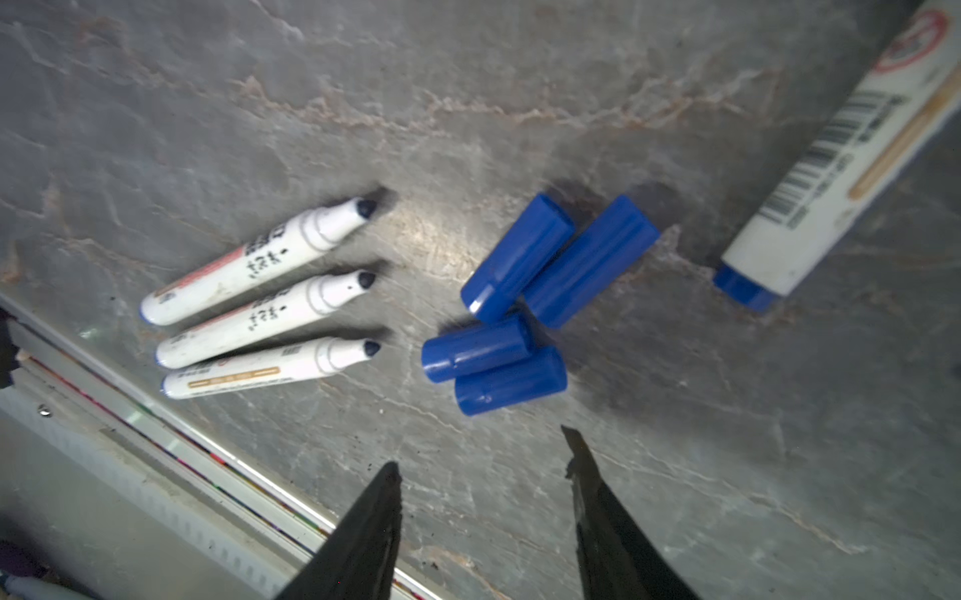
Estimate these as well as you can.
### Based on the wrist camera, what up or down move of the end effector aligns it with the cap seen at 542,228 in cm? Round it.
6 centimeters up.

